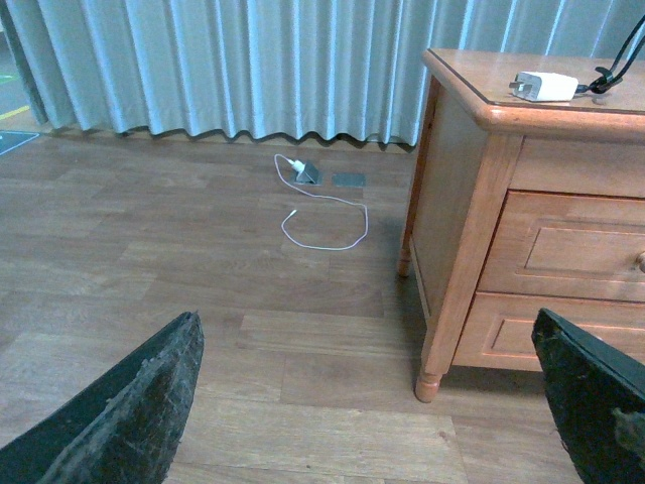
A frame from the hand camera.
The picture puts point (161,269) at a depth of 98.5 centimetres.
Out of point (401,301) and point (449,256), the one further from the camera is point (401,301).
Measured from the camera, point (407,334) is 83.3 centimetres away.
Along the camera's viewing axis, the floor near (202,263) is 101.0 centimetres out.
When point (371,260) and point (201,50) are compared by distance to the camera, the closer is point (371,260).
